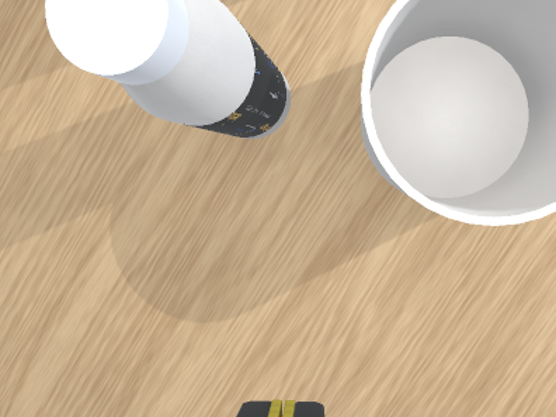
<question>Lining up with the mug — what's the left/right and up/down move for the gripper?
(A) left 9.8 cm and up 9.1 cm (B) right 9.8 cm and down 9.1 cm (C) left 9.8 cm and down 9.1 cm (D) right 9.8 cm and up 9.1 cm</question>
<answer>D</answer>
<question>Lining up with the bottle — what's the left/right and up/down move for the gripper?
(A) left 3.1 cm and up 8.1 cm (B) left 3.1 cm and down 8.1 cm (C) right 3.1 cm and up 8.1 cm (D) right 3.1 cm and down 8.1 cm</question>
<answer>A</answer>
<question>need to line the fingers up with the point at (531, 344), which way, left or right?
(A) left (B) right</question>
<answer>B</answer>
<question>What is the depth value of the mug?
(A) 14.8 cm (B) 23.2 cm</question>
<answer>B</answer>
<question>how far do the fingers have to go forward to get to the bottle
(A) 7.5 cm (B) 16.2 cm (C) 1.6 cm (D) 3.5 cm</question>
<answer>C</answer>
